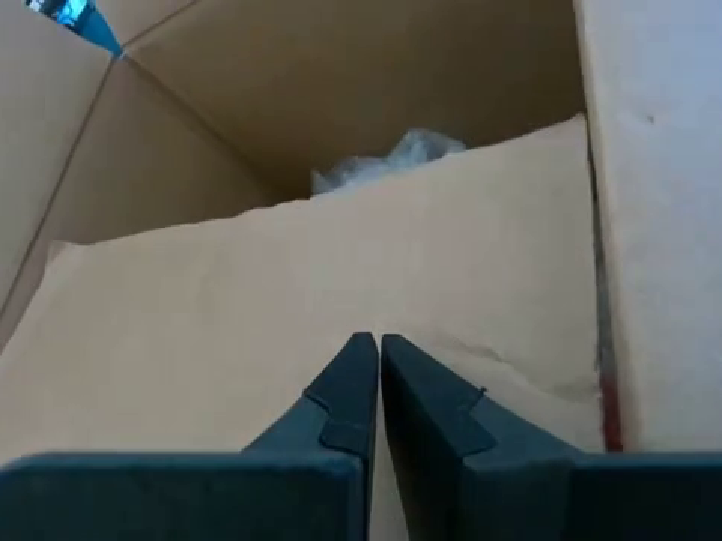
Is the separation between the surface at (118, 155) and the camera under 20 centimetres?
No

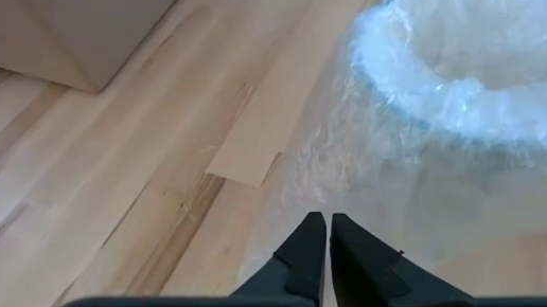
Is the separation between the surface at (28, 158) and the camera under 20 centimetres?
No

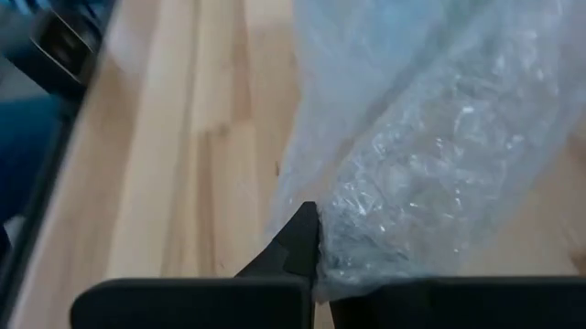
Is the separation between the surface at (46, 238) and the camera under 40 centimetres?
Yes

